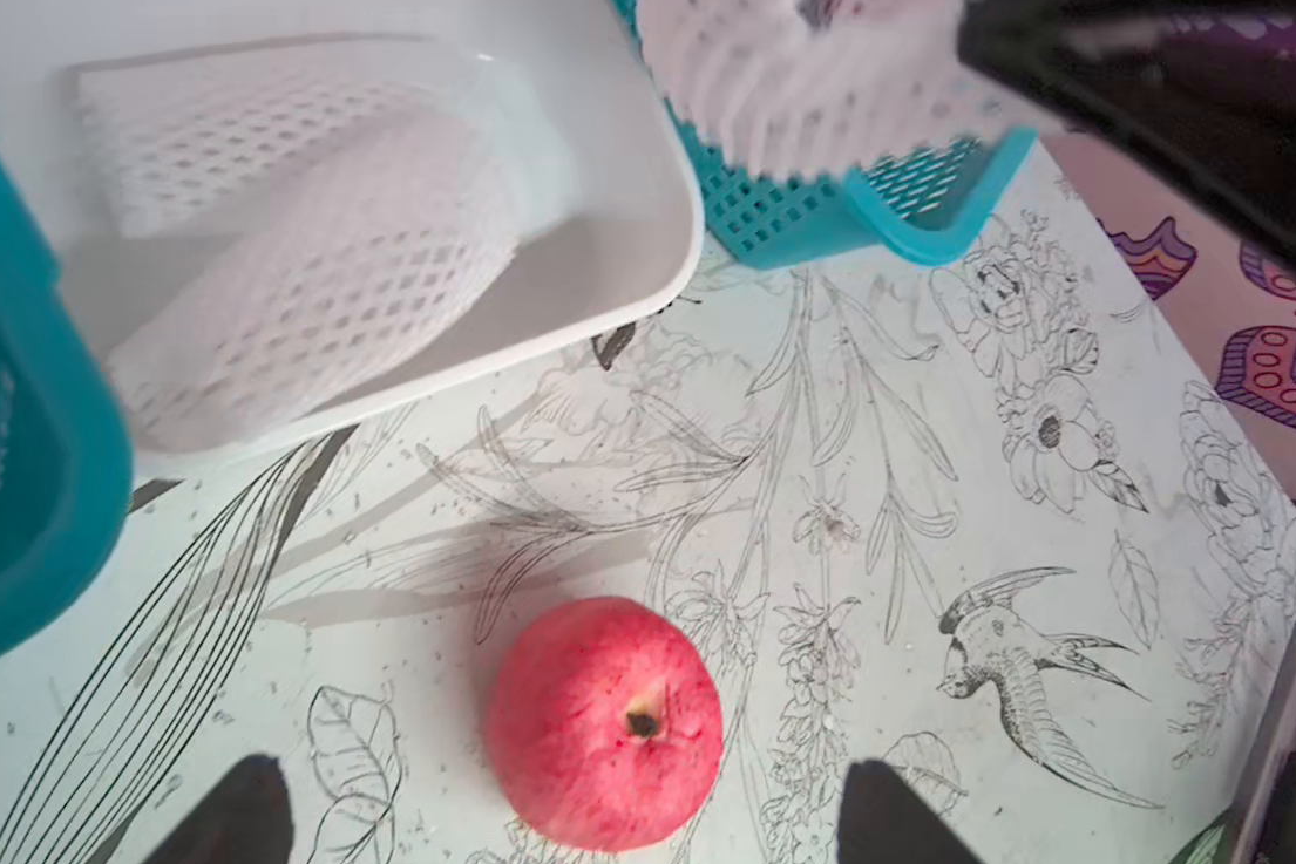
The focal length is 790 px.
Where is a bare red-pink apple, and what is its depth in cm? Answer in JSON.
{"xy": [603, 730], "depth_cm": 23.2}
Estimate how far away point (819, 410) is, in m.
0.393
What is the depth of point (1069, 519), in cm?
44.1
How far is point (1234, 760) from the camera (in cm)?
43.5
